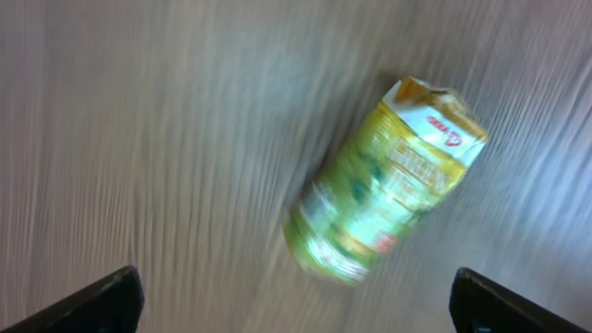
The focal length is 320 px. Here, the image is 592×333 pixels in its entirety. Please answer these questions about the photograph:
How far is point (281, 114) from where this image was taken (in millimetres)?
231

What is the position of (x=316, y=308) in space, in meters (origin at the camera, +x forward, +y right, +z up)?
(0.265, 0.017, -0.118)

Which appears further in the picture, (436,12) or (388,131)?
(436,12)

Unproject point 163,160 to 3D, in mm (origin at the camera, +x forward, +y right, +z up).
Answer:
(251, -104, 5)

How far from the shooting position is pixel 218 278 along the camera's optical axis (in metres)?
0.270

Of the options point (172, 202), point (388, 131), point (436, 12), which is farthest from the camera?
point (172, 202)

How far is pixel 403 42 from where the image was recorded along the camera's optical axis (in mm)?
210

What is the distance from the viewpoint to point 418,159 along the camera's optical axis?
0.174m

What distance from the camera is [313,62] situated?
220 millimetres

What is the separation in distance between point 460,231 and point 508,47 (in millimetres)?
128

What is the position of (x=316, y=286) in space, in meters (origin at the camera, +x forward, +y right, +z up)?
(0.260, 0.017, -0.097)

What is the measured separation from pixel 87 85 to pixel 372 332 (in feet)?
0.987

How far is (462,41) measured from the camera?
0.205 meters

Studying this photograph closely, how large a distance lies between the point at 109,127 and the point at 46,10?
0.309ft

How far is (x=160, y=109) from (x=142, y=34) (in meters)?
0.054

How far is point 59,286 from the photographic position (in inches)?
11.58

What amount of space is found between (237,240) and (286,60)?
5.69 inches

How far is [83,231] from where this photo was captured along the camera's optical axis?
0.276 meters

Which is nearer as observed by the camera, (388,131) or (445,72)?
(388,131)

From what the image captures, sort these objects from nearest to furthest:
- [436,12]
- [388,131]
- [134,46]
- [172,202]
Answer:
1. [388,131]
2. [436,12]
3. [134,46]
4. [172,202]

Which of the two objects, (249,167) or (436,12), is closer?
(436,12)

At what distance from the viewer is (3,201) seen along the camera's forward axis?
0.279m

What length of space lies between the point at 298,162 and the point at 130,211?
148mm
